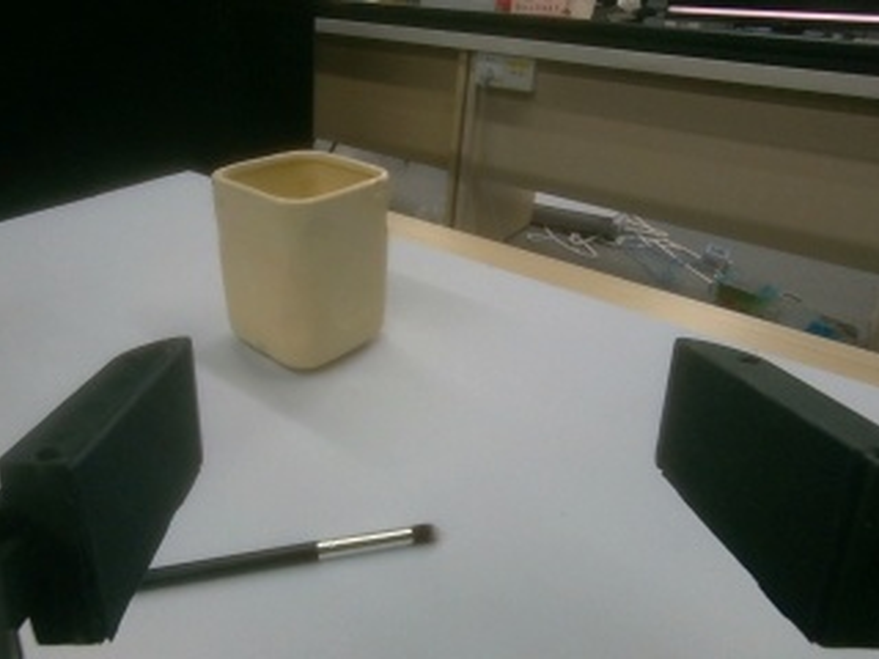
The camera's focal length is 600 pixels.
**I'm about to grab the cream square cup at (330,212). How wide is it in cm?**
9.7

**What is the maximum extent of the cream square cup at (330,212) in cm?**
13.5

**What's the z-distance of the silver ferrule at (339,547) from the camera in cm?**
25.3

